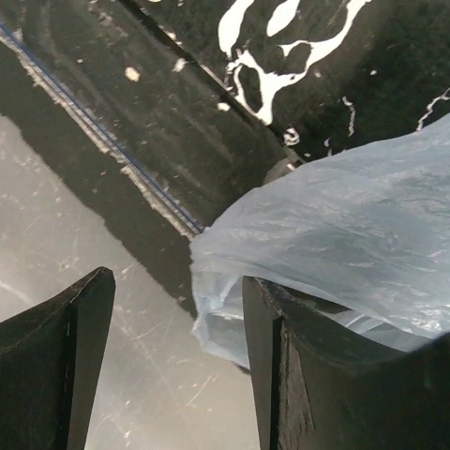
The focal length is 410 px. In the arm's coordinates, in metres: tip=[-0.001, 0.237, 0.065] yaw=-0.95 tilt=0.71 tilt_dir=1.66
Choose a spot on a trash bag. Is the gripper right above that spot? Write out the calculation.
Trash bag: at (426, 229)
Going straight down, the gripper lands at: (222, 238)
Offset right in the image: about 0.070 m
Offset up in the image: about 0.025 m
Image right, in the arm's axes = (cos(yaw), sin(yaw)) = (cos(-0.95), sin(-0.95)) = (0.582, -0.813)
Image up, in the arm's axes = (-sin(yaw), cos(yaw)) = (0.813, 0.582)
Move = offset right * image right + offset up * image up = 0.070 * (0.582, -0.813) + 0.025 * (0.813, 0.582) = (0.061, -0.042) m
Goal = tip + move = (-0.001, 0.237) + (0.061, -0.042) = (0.060, 0.195) m
Length of the move = sqrt(0.061^2 + (-0.042)^2) = 0.074 m
Lined up (within 0.02 m)? 0.074 >= 0.02, so no
